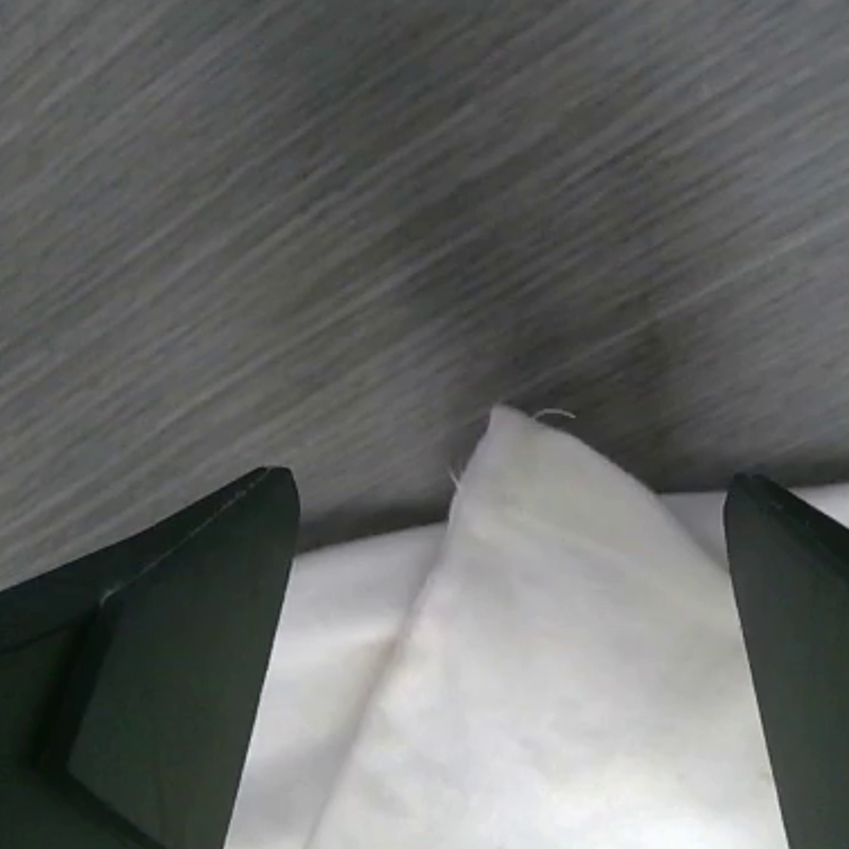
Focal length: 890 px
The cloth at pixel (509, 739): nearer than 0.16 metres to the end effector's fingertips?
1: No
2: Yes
2
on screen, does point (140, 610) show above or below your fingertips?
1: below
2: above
1
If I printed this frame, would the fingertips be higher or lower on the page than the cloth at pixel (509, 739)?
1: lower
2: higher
2
